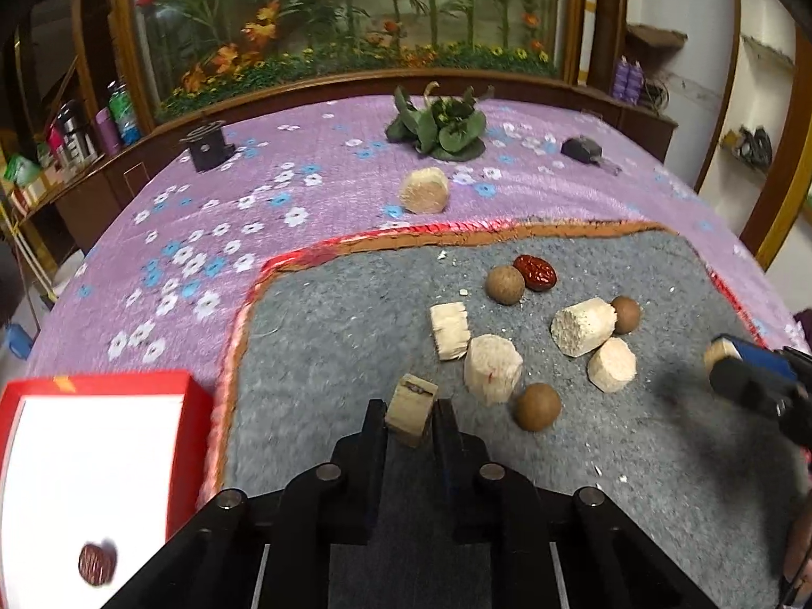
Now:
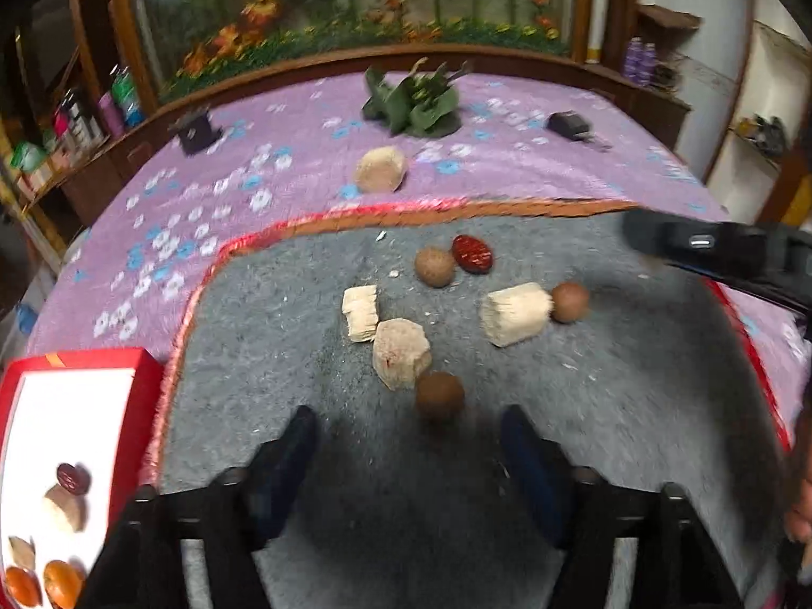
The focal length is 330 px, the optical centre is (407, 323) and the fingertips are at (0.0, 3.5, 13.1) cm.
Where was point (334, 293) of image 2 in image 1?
[413, 311]
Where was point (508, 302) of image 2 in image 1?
[585, 315]
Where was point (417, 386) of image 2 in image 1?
[512, 399]
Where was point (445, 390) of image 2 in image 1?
[548, 400]
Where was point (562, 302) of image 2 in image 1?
[622, 315]
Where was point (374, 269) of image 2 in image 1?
[442, 288]
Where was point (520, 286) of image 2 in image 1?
[588, 301]
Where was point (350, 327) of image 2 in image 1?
[440, 345]
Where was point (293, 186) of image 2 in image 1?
[331, 204]
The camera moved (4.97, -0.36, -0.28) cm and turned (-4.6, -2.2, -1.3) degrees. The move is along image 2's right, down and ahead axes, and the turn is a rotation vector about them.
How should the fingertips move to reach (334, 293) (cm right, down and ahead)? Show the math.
Same point in image 1: (413, 311)
Lens distortion: small
With the camera's turn undone = (413, 311) rotated by (4.6, 2.2, 1.3) degrees = (426, 285)
Shift in x = 426 − 334 = 92 px
Pixels from centre = 426 − 407 = 19 px
Depth = (focal length × move right − pixels from centre × move ahead) ÷ shift = (330 × 4.97 − 19 × (-0.28)) ÷ 92 = (1640.1 − (-5.32)) ÷ 92 = 1645.42 ÷ 92 = 17.9 cm
Right of the camera = (x − centre x) × depth ÷ focal length = (334 − 407) × 17.9 ÷ 330 = -4.0 cm
Down from the camera = (y − centre y) × depth ÷ focal length = (293 − 323) × 17.9 ÷ 330 = -1.6 cm
From the fingertips = (right, down, depth) − fingertips = (-4.0, -1.6, 17.9) − (0.0, 3.5, 13.1) = (-4.0, -5.1, 4.8) cm
Is that point where the fingertips would close? no
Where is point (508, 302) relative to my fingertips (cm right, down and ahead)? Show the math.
Same point in image 1: (585, 315)
Lens distortion: too large to triangulate
Depth by eye ≈ 15.1 cm
Right of the camera ≈ 4.8 cm
Down from the camera ≈ -1.0 cm
From the fingertips = (right, down, depth) − fingertips = (4.8, -1.0, 15.1) − (0.0, 3.5, 13.1) = (4.8, -4.5, 2.0) cm
Is that point where the fingertips would close? no
